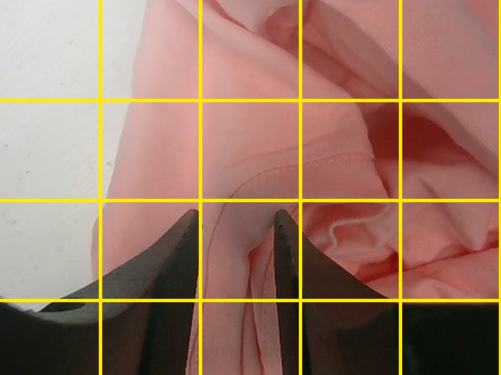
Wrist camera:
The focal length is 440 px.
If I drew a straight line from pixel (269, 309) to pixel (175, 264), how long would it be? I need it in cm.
8.4 cm
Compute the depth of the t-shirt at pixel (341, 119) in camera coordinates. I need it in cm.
15.8 cm
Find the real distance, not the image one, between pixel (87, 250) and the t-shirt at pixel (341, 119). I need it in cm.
15.3 cm
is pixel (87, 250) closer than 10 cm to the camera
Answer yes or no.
no
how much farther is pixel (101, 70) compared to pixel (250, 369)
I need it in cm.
5.0 cm
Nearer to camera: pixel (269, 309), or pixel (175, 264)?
pixel (175, 264)
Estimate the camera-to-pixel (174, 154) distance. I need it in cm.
17.9 cm
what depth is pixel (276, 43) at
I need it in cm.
17.6 cm
